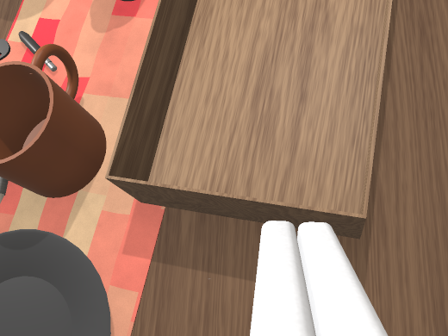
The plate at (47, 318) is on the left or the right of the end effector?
left
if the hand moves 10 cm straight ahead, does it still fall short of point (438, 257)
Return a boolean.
true
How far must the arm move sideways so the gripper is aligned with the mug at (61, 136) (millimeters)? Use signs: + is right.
-155
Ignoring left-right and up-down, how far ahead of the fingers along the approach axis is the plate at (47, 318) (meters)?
0.214
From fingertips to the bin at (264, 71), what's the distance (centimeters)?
34.5
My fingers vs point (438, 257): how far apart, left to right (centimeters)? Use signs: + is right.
13.6
